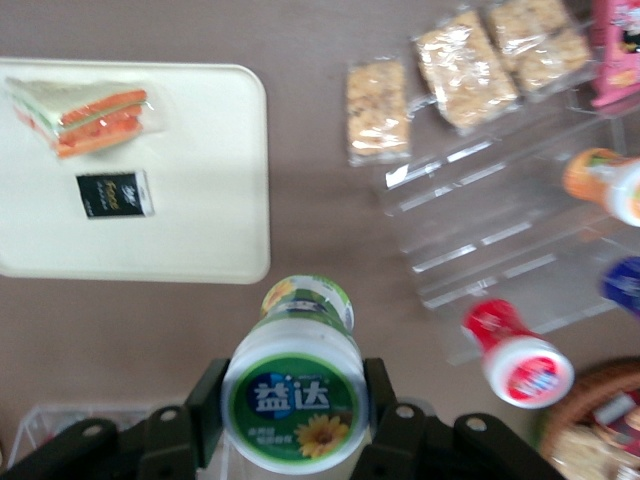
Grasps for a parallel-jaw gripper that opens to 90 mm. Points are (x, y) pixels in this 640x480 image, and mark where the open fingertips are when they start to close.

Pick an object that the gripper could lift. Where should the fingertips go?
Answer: [[338, 113], [415, 108]]

